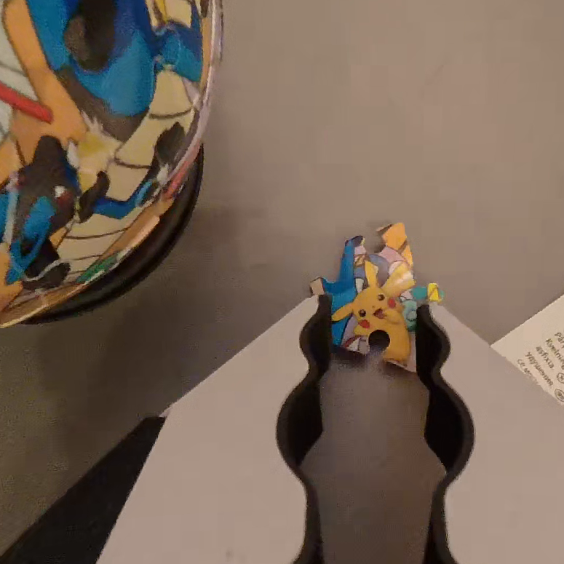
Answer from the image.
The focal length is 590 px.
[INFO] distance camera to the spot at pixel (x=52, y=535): 7.6cm
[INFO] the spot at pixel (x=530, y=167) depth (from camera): 16.3cm
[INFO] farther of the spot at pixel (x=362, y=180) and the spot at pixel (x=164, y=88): the spot at pixel (x=362, y=180)
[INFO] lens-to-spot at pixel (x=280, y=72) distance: 18.2cm
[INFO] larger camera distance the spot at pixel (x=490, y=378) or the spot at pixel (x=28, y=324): the spot at pixel (x=28, y=324)
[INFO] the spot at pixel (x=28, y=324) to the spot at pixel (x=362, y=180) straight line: 9.8cm
